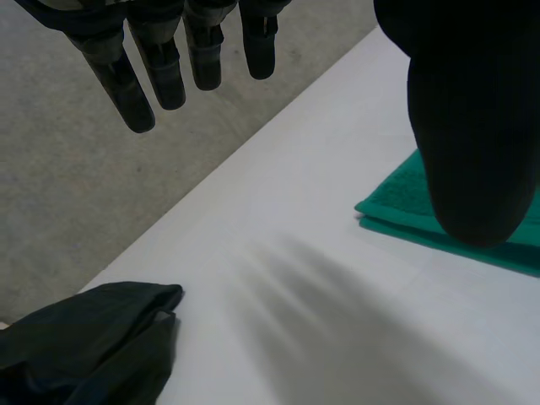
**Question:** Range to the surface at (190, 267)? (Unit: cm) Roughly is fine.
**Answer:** 42

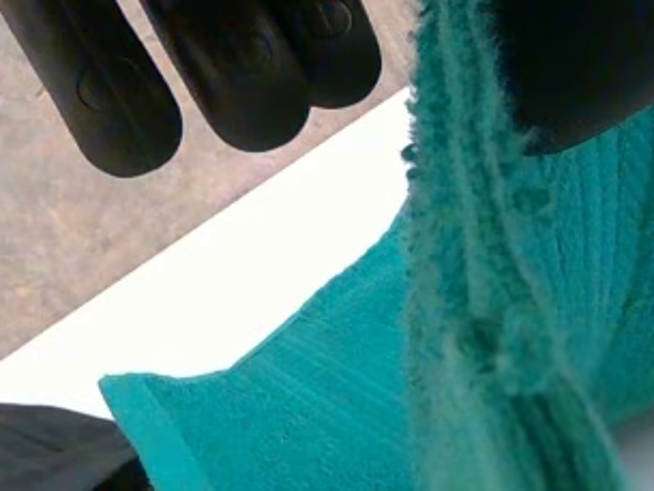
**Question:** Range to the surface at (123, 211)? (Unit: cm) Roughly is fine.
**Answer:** 65

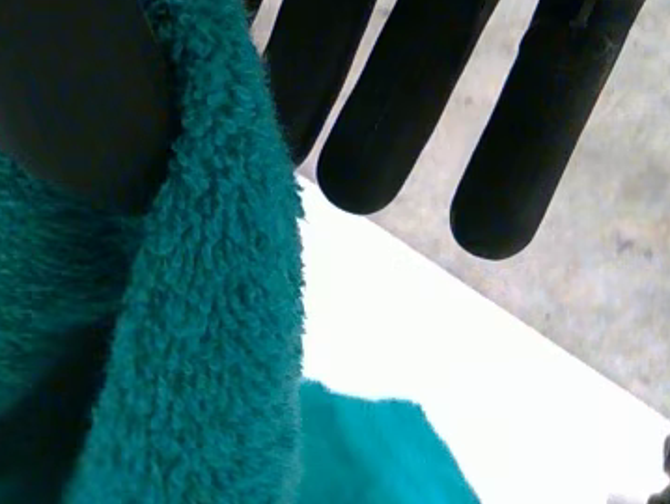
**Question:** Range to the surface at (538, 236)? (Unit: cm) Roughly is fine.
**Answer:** 66

